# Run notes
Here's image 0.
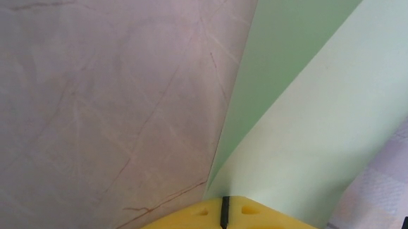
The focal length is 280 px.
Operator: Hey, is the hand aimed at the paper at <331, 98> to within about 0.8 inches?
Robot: No
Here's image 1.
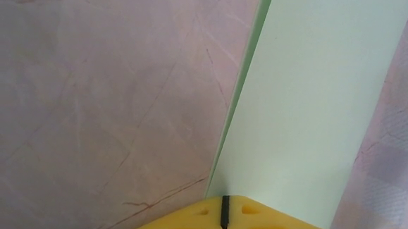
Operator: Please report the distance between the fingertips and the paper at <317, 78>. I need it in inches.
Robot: Roughly 2.4 inches
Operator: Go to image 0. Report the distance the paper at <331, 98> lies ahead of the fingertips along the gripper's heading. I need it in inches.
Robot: Roughly 1.4 inches
